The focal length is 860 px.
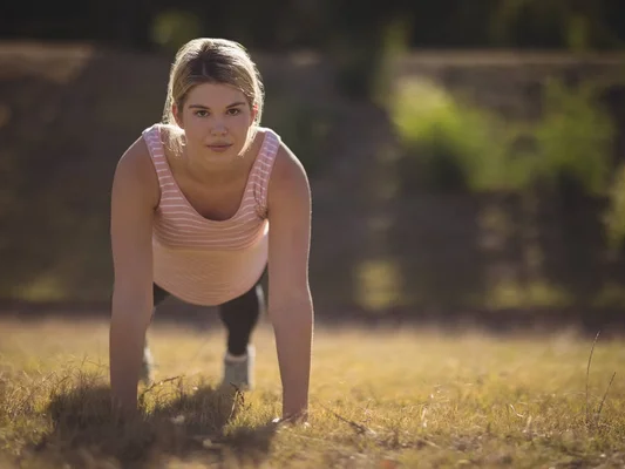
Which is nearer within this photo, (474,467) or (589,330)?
(474,467)

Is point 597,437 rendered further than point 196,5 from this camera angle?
No

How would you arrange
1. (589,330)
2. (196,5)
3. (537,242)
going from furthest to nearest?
(196,5)
(537,242)
(589,330)

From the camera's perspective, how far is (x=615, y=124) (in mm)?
17850

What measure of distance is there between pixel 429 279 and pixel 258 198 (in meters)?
10.1

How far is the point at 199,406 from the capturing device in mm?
3772

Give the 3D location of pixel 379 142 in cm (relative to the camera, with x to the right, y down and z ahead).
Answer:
(140, -193, 1797)

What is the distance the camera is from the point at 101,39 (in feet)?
70.5

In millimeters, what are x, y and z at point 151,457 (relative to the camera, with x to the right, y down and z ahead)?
(-560, 778, 2986)

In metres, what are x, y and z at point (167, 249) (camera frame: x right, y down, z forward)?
(-0.78, 0.08, 4.58)

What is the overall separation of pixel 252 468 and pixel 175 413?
854 mm

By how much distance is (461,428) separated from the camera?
3451mm

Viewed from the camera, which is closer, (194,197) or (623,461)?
(623,461)

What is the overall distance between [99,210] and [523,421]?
13.1m

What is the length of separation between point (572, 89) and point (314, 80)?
5665 millimetres

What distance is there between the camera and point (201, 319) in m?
12.3

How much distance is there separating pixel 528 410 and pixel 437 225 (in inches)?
460

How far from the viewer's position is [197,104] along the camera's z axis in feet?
12.5

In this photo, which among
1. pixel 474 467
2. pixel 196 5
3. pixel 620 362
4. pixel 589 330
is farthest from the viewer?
pixel 196 5

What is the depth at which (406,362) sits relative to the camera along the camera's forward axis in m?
7.57

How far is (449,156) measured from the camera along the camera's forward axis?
1627cm

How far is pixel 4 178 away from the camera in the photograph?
1628cm

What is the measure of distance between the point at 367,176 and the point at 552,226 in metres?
3.71
